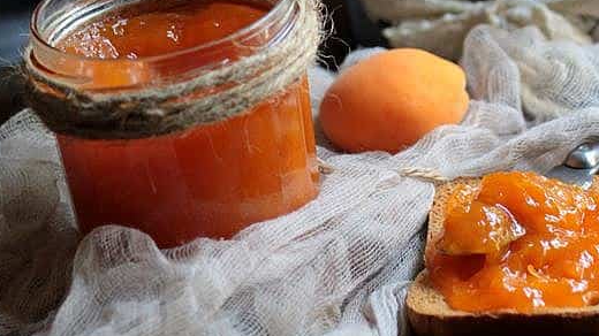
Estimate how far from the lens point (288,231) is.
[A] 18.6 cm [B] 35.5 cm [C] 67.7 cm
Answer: [C] 67.7 cm
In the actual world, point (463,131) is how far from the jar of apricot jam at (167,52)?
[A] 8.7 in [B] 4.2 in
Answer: [B] 4.2 in
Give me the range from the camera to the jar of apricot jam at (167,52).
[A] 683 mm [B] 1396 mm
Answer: [A] 683 mm
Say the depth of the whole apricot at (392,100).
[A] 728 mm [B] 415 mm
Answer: [A] 728 mm
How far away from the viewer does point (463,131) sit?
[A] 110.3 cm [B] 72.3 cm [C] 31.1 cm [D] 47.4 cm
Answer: [B] 72.3 cm
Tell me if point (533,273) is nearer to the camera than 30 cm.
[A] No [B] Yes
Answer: [A] No
